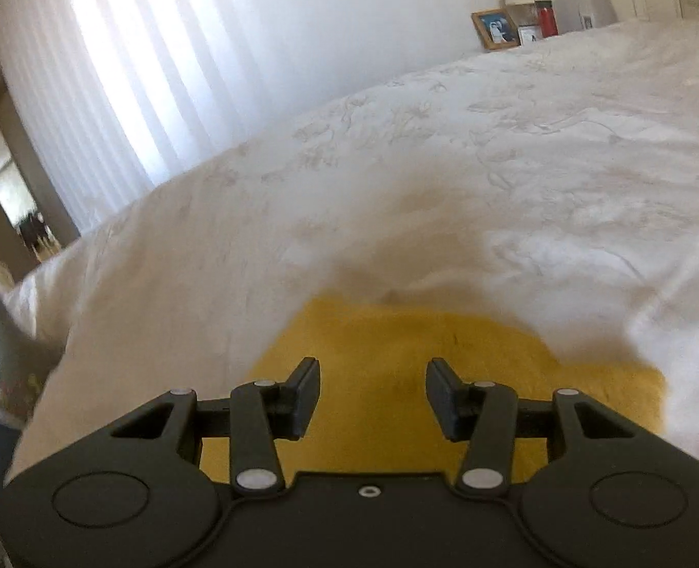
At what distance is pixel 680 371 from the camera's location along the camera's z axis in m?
0.12

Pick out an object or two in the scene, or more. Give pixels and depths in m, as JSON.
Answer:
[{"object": "red bottle", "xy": [547, 18], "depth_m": 0.873}, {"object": "garment", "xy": [393, 352], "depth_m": 0.185}]

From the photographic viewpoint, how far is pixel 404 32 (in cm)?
115.3

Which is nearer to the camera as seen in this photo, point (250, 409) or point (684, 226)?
point (250, 409)

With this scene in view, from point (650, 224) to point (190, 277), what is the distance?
378mm

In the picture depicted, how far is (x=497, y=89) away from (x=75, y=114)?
4.565 feet

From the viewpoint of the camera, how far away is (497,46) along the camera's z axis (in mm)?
1166

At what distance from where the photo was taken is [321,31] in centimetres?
108.1

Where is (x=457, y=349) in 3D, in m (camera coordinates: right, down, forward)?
(0.050, 0.031, 0.173)

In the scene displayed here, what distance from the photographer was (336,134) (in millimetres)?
491

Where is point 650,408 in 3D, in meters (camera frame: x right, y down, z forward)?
(0.119, 0.050, 0.112)

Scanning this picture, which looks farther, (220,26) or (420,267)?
(220,26)

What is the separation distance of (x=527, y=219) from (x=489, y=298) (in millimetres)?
77

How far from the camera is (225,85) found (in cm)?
108.8

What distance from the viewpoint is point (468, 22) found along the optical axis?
1180mm

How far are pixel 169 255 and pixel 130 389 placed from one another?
0.19 m

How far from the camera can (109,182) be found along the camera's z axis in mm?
1212

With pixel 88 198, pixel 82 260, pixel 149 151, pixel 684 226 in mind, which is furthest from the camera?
pixel 88 198
